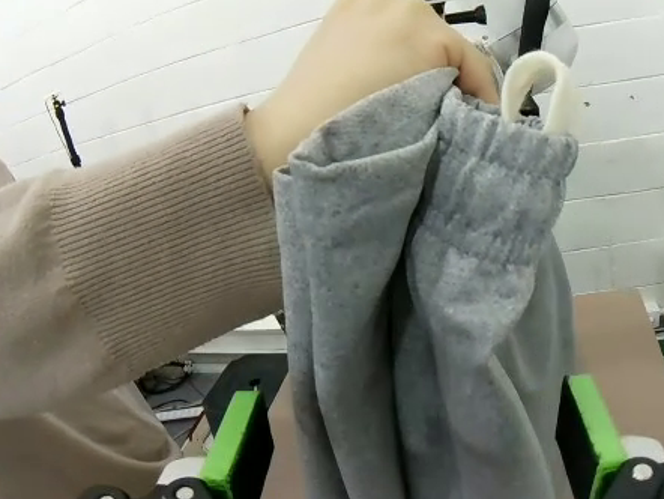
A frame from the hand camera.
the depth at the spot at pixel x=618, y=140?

around 1620 mm

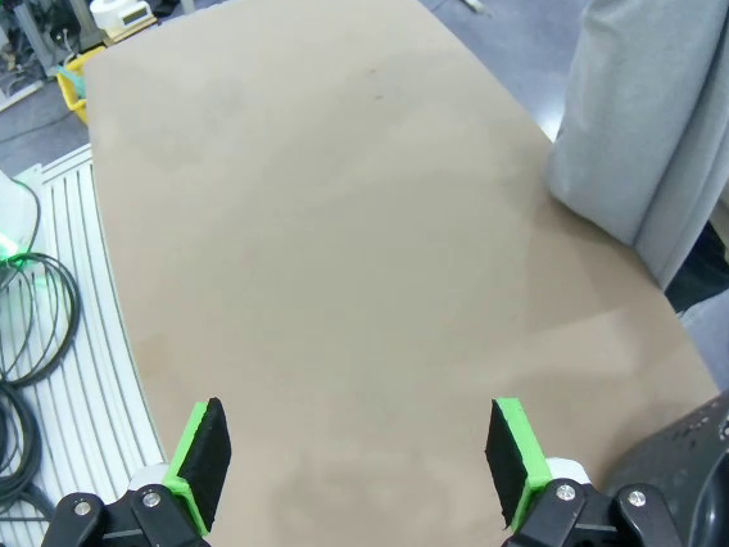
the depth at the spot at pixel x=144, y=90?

around 626 mm

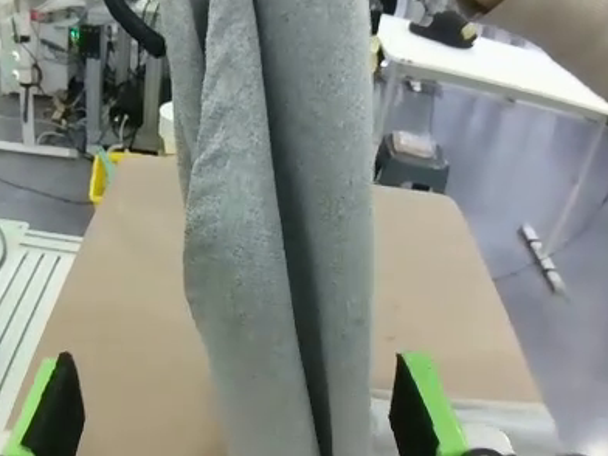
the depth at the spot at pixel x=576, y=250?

around 2647 mm

